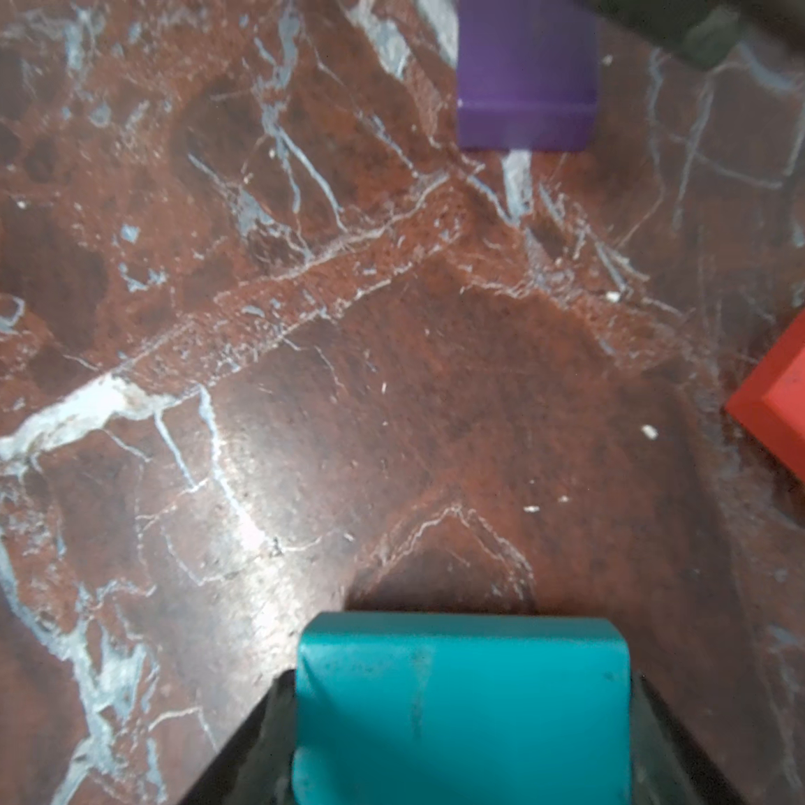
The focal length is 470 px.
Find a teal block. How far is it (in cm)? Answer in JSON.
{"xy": [461, 717], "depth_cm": 8.4}
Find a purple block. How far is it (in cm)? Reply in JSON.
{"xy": [526, 42], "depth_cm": 10.0}
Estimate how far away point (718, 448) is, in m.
0.108
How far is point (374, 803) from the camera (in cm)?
8.5
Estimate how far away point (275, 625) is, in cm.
10.7
